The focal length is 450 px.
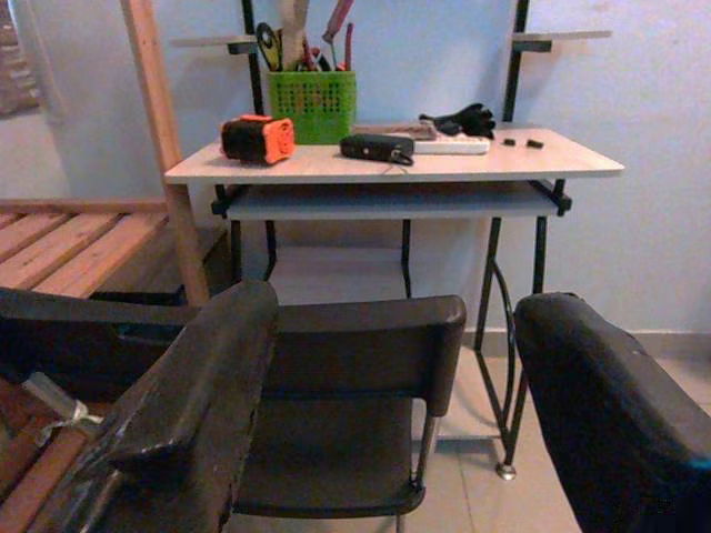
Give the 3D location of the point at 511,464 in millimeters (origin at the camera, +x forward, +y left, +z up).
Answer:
(969, -328, -428)

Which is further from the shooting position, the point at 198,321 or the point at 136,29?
the point at 136,29

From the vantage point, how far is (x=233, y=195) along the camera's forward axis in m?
0.77

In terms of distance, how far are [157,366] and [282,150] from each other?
2.235 feet

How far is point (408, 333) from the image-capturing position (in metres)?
0.31

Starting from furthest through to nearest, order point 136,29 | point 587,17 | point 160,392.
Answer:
point 587,17, point 136,29, point 160,392

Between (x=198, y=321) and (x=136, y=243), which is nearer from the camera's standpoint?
(x=198, y=321)

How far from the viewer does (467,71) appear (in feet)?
3.13

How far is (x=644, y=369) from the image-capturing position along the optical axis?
0.07m

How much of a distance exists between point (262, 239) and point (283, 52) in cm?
49.4

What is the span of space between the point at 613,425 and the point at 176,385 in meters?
0.06

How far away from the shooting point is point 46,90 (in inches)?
40.22

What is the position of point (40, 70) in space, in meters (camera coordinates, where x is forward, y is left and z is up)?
(1.000, 0.708, 0.434)

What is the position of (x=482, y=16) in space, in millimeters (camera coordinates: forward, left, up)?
(906, -248, 503)

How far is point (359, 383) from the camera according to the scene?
36.6 centimetres

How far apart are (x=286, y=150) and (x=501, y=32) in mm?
538

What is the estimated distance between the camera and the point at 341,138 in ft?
2.67

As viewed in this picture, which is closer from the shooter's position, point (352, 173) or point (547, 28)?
point (352, 173)

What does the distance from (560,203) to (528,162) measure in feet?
0.29

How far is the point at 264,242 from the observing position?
1.15 metres

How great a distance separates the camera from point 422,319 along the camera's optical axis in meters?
0.30

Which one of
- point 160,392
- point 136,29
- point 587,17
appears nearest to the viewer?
point 160,392

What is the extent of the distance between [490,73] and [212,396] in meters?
1.03
